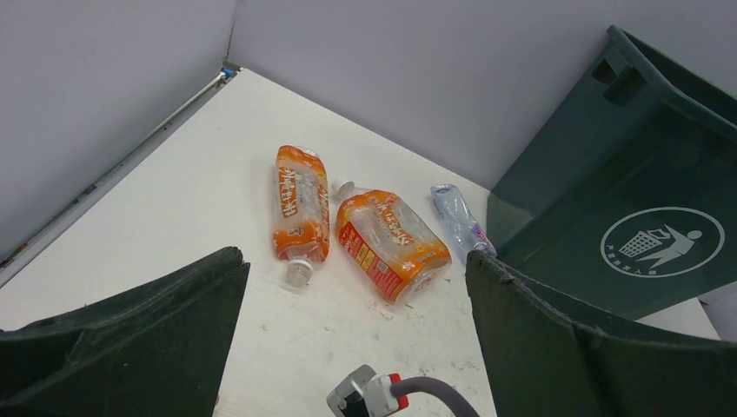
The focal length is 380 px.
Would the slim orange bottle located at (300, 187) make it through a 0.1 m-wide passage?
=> Yes.
